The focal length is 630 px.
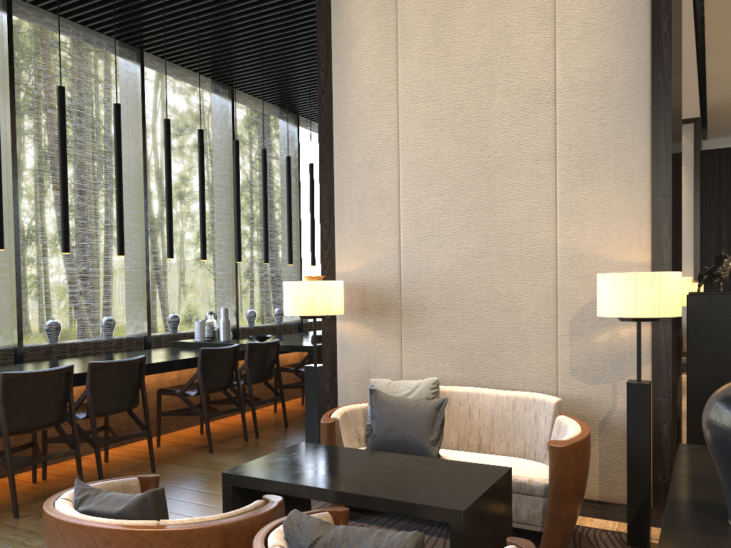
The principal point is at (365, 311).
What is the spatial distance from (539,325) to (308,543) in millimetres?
2369

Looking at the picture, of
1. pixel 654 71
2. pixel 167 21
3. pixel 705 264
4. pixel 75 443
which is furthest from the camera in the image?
pixel 705 264

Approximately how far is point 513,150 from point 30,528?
3.38 m

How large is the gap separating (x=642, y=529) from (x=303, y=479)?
1.70 meters

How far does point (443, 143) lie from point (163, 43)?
4368 millimetres

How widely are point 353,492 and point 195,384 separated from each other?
3483 mm

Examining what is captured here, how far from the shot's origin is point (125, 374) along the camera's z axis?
4.32m

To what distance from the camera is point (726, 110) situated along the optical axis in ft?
37.2

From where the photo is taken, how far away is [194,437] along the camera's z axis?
5.54m

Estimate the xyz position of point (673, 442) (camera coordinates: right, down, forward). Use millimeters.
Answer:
(1638, 699, 3360)

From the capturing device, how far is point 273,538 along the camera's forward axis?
5.56 ft

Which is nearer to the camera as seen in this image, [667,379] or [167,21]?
[667,379]

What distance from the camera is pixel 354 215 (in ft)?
13.5

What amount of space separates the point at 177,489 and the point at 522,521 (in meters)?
2.22

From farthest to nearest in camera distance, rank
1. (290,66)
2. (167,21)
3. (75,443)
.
(290,66) → (167,21) → (75,443)

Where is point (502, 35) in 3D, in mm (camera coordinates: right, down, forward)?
(783, -1574, 3602)

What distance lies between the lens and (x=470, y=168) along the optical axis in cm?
372

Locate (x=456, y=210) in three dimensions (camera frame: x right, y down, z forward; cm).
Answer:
(54, -60, 377)

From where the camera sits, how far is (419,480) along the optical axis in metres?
2.43

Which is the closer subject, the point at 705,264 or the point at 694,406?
the point at 694,406

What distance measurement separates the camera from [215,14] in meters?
6.13

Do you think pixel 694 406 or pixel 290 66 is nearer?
pixel 694 406

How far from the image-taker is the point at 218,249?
811 centimetres
